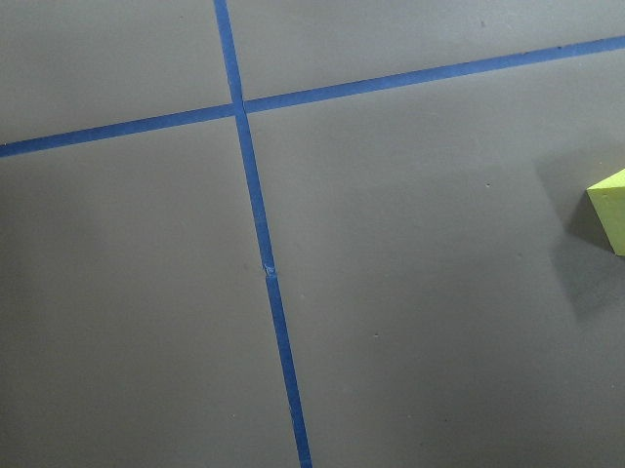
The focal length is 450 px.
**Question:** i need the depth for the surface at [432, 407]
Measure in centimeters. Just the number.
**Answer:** 38.7

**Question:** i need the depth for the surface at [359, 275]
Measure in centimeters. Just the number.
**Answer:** 38.0

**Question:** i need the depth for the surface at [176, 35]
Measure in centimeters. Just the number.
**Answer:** 36.5

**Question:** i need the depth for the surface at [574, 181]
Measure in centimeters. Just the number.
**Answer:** 37.9

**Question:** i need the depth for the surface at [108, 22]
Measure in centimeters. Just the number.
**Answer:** 36.3

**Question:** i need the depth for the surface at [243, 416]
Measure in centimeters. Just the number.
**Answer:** 38.3

